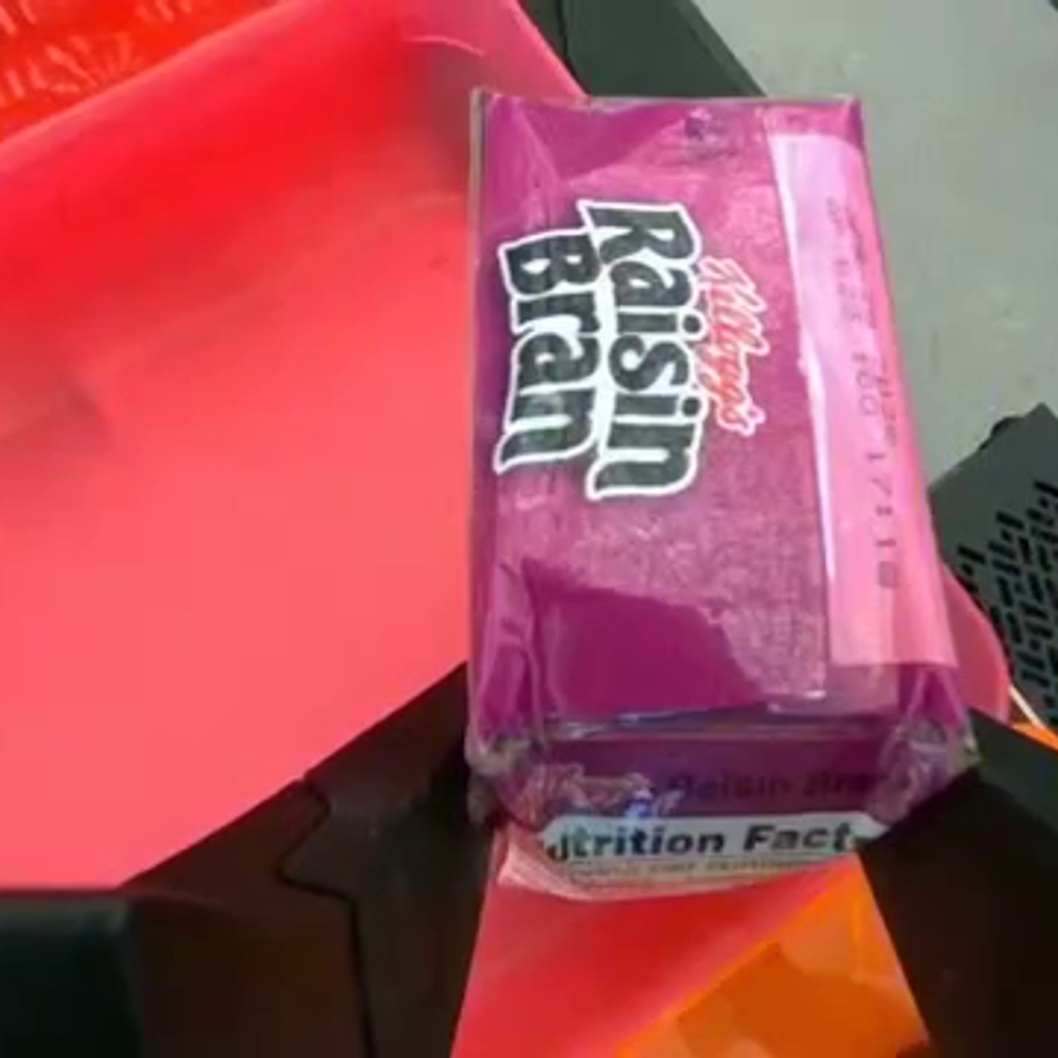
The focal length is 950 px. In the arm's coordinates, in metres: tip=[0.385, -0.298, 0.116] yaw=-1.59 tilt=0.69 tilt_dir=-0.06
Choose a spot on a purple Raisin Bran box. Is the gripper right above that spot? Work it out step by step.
Purple Raisin Bran box: pixel (671, 442)
Going straight down, the gripper lands at: (664, 698)
Error right in the picture ~ -0.003 m
Error up in the picture ~ 0.017 m
Picture right, in the arm's axes = (cos(yaw), sin(yaw)) = (cos(-1.59), sin(-1.59)) = (-0.019, -1.000)
Picture up, in the arm's axes = (-sin(yaw), cos(yaw)) = (1.000, -0.019)
Move = error right * picture right + error up * picture up = -0.003 * (-0.019, -1.000) + 0.017 * (1.000, -0.019) = (0.017, 0.003) m
New position = tip + move = (0.385, -0.298) + (0.017, 0.003) = (0.402, -0.295) m
Distance to move = sqrt(0.017**2 + 0.003**2) = 0.017 m
Lined up (within 0.02 m)? 0.017 < 0.02, so yes
